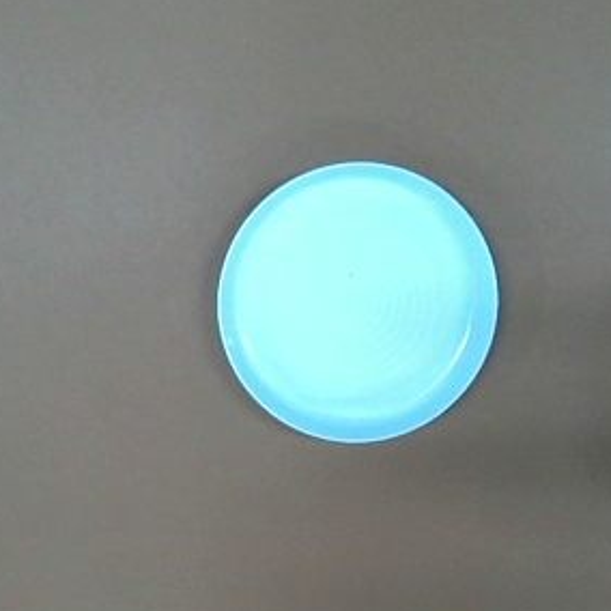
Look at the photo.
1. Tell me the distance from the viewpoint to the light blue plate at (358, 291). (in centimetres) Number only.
56.8
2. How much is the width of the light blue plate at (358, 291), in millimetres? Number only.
187
